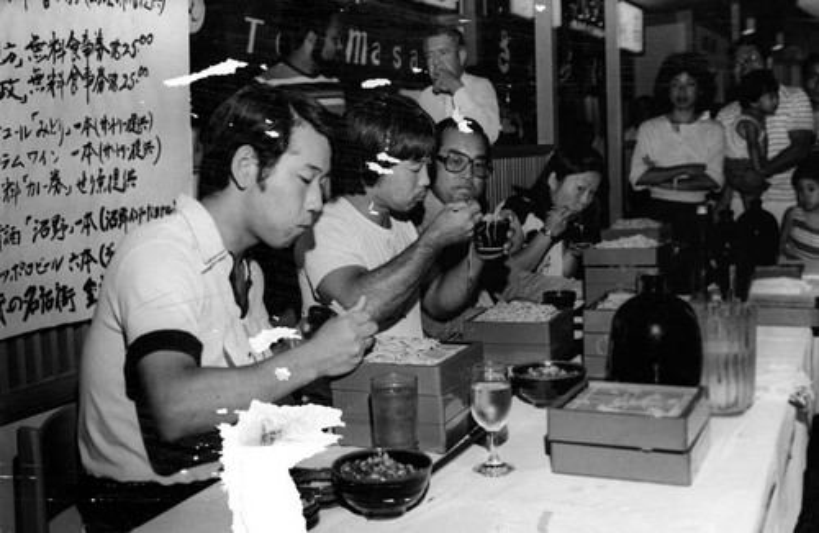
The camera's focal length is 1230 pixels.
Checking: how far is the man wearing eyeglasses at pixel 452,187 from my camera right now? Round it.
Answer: 3.0 meters
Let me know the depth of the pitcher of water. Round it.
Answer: 1.9 meters
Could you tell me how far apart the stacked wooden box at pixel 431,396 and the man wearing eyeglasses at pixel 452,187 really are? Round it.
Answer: 1.3 meters
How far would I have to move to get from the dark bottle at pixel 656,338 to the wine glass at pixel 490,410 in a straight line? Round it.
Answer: 0.3 meters
